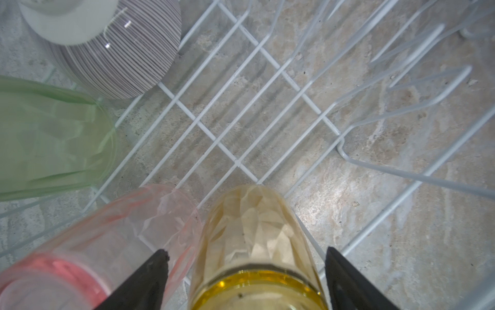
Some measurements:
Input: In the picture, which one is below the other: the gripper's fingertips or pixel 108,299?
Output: pixel 108,299
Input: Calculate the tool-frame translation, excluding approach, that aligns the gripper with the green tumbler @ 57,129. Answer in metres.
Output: left: 0.119; up: 0.053
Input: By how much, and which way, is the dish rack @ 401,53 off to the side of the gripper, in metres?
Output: right: 0.154
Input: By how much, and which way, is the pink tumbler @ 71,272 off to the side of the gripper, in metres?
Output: left: 0.071
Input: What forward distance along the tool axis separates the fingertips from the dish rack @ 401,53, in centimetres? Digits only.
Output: 12.8
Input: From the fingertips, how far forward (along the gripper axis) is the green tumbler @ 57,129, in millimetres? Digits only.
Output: 48
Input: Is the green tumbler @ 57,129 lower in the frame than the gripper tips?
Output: no
